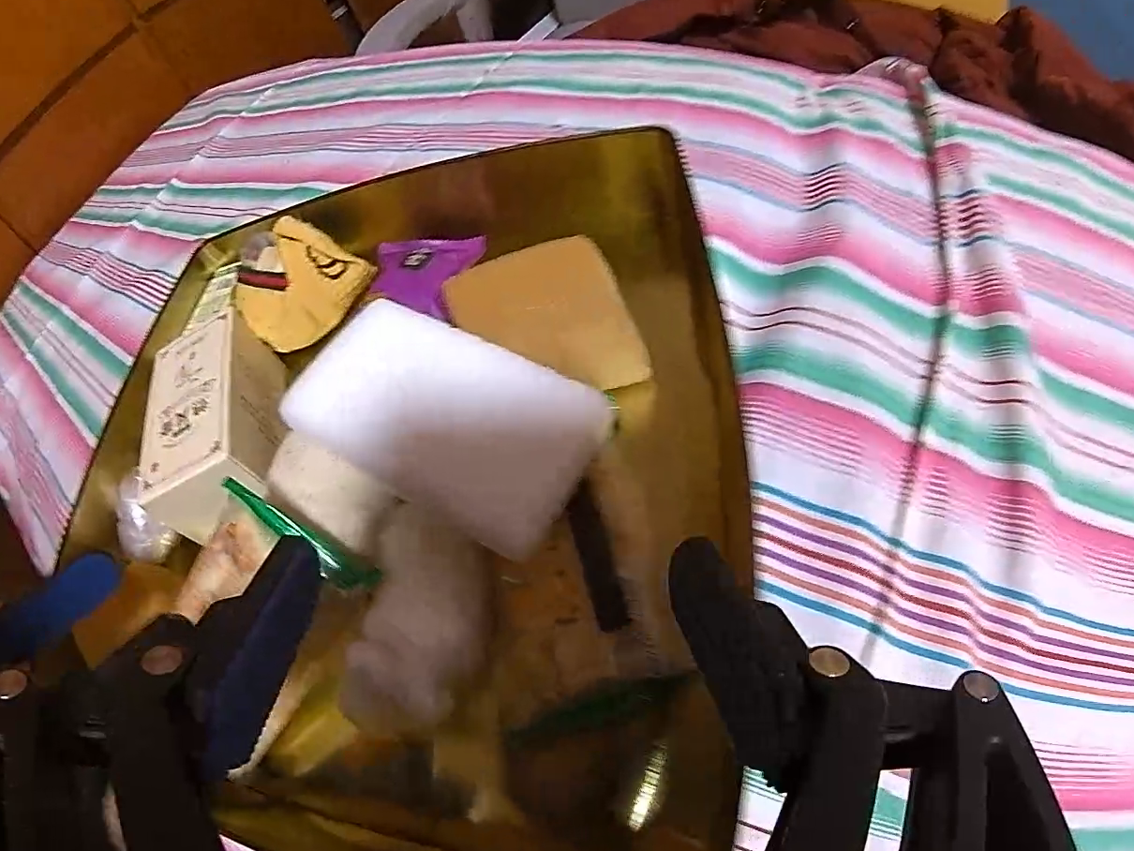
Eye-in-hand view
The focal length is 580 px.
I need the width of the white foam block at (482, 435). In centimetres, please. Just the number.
5.4
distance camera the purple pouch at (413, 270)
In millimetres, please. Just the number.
257
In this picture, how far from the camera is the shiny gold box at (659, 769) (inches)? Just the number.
5.5
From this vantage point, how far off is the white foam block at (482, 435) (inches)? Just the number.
6.6
